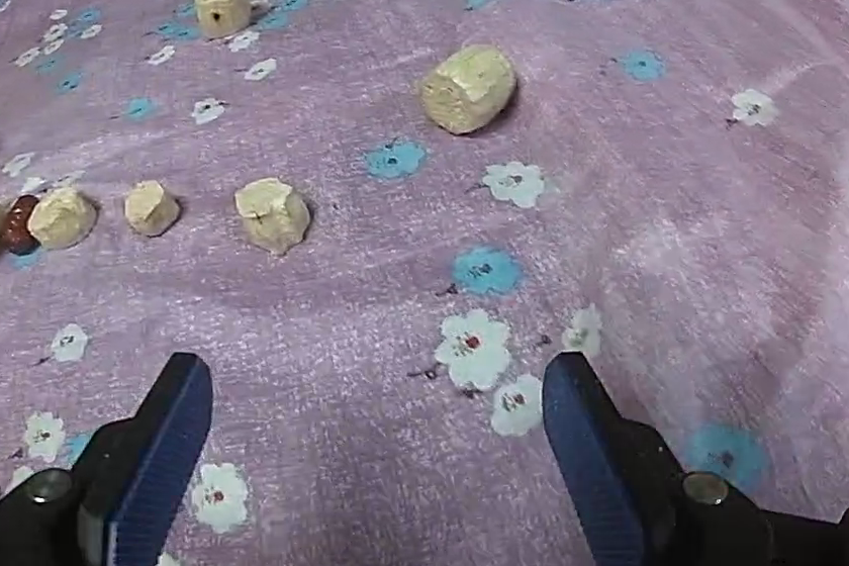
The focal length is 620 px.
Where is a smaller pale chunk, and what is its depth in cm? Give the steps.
Location: (271, 209)
Edges: (256, 181), (289, 247)
Size in the image = sqrt((289 - 256)**2 + (247 - 181)**2) = 74 px
True size ~ 2.7 cm
Distance = focal length * true size / size in the image = 620 * 2.7 / 74 = 22.6 cm
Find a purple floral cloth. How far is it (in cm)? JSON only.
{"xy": [827, 237], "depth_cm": 15.6}
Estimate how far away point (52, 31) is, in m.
0.44
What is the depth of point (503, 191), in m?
0.22
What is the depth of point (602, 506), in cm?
8.1
